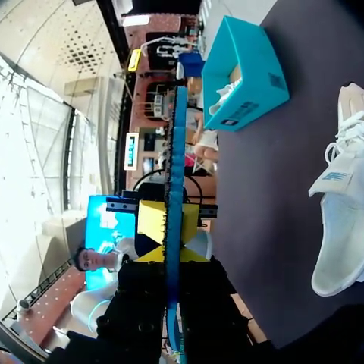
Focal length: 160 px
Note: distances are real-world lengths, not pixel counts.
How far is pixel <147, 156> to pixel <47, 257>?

5.75m

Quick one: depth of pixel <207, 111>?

0.63m

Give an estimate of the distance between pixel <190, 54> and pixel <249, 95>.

3.47m

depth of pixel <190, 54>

2.67m

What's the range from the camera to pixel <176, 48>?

4.03m

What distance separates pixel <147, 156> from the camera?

6.79m

